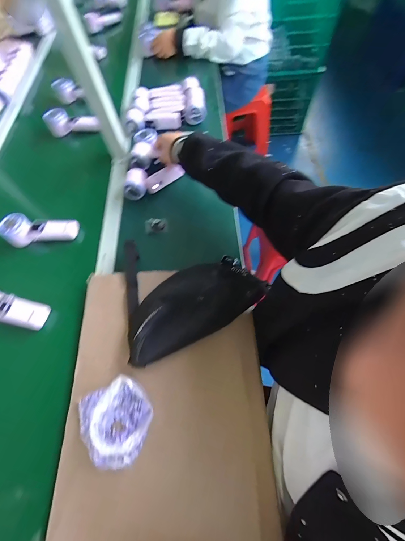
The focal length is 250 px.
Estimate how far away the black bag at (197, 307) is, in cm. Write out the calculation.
Edges: (129, 354), (268, 284)
Real size ~ 29.9 cm
Size in pixels = sqrt((268 - 129)**2 + (354 - 284)**2) = 156 px
Distance from the camera = focal length * real size / size in pixels = 250 * 29.9 / 156 = 47.9 cm
